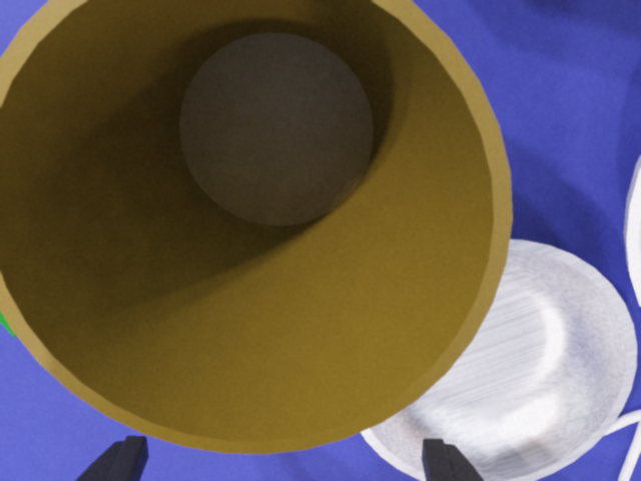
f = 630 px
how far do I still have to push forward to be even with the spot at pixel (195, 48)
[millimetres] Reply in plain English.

The forward distance from the fingertips along the approach axis to the spot at pixel (195, 48) is 30mm.

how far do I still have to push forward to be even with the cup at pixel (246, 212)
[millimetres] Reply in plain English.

The forward distance from the fingertips along the approach axis to the cup at pixel (246, 212) is 47mm.

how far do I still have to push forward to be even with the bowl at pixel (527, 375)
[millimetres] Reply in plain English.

The forward distance from the fingertips along the approach axis to the bowl at pixel (527, 375) is 47mm.

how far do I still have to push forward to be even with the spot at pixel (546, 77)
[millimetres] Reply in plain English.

The forward distance from the fingertips along the approach axis to the spot at pixel (546, 77) is 52mm.

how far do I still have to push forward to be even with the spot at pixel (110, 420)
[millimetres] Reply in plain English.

The forward distance from the fingertips along the approach axis to the spot at pixel (110, 420) is 50mm.

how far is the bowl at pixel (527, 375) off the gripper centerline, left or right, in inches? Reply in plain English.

Taken left-right from the claw, the bowl at pixel (527, 375) is located 3.0in right.

